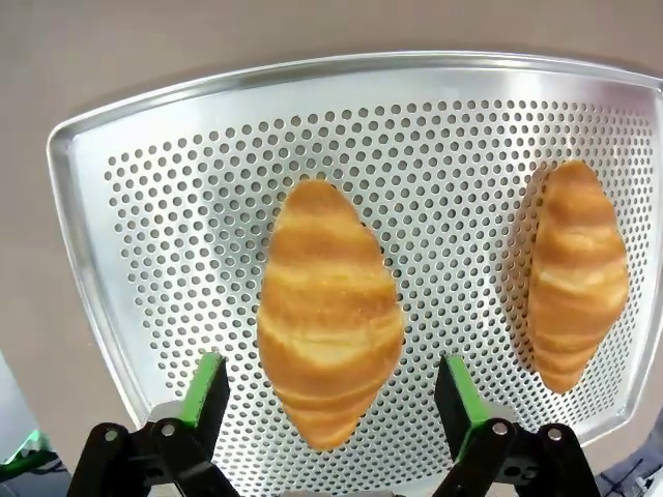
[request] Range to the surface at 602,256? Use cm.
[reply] Close to 16.1 cm.
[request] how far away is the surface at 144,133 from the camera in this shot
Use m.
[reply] Approximately 0.162 m.
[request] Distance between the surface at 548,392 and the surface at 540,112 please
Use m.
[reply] Looks like 0.198 m.
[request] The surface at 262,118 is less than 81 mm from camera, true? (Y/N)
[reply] N
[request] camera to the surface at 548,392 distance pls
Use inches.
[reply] I'd say 9.3 in.
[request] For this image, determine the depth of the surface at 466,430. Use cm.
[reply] 9.4 cm, roughly.
